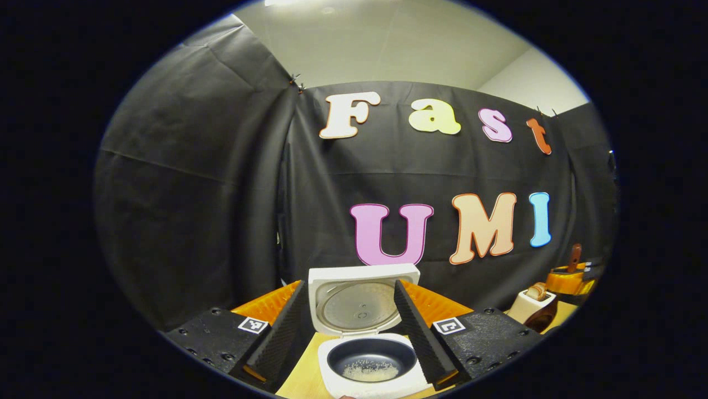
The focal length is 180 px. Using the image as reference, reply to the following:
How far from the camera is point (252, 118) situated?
18.20 inches

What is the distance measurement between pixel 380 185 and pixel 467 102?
66.1cm

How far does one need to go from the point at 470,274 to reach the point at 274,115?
1.08 m

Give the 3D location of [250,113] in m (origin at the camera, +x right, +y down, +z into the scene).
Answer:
(-0.339, -0.324, 0.449)

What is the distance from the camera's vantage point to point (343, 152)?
2.274 ft

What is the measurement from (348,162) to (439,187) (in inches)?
14.26

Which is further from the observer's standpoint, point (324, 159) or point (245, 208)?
point (324, 159)

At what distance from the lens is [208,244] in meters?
0.30

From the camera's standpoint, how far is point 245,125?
1.423 ft

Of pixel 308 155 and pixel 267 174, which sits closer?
pixel 267 174

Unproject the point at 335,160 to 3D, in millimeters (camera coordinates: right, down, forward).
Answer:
(-75, -178, 698)

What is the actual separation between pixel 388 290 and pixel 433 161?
1.710ft

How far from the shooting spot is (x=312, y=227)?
0.65 m

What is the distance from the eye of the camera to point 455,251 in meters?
0.55

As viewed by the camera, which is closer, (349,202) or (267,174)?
(267,174)

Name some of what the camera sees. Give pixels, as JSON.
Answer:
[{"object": "white chopstick holder", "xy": [531, 304]}, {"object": "tabletop", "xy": [301, 383]}, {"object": "little rice", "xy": [368, 369]}, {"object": "white rice cooker", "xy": [382, 389]}]

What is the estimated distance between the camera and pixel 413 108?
655 mm

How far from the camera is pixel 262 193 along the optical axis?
540 millimetres
